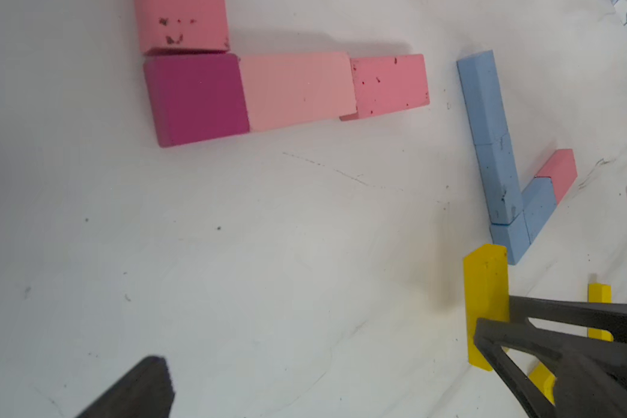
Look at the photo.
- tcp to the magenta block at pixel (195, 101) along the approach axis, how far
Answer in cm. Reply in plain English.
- Ignoring sideways offset, the magenta block at pixel (195, 101) is ahead of the fingertips along the tool axis by 7.6 centimeters.
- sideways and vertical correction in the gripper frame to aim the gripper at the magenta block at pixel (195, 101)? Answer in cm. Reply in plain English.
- To line the gripper up with the magenta block at pixel (195, 101) in its own frame, it should move 6.1 centimeters left and 3.7 centimeters up.
